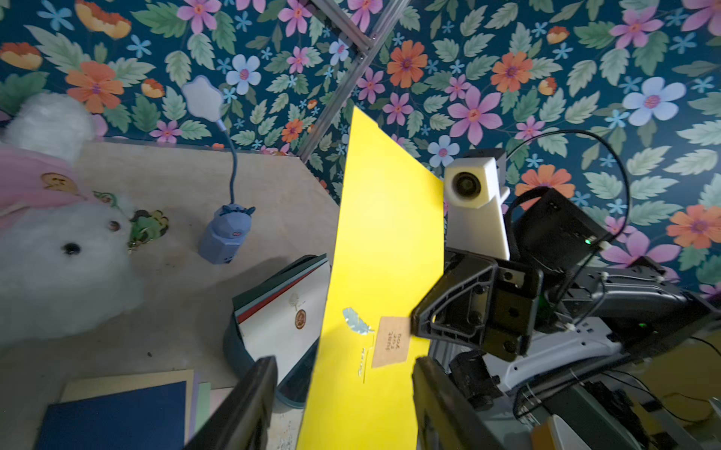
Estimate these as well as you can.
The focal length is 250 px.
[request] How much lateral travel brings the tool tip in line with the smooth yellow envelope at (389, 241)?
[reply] 0.024m right
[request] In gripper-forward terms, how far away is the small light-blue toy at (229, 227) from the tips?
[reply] ~0.285m
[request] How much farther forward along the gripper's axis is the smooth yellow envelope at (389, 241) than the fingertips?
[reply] ~0.066m
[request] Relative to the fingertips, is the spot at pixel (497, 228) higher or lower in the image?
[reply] higher
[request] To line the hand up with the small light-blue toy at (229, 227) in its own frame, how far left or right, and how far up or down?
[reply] 0.185m left, 0.090m down
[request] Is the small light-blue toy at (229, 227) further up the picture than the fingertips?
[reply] yes
